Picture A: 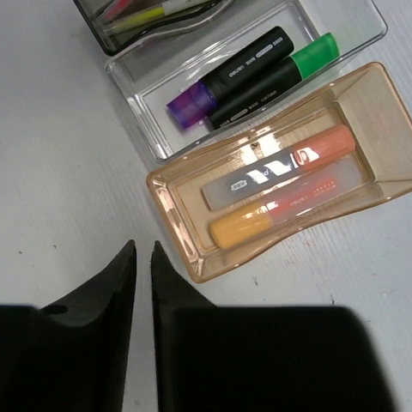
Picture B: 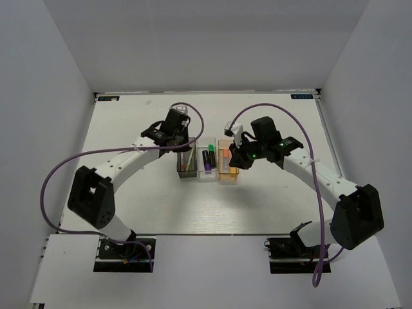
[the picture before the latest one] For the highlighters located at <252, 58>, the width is two centimetres.
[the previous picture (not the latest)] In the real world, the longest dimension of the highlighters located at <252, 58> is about eleven centimetres.
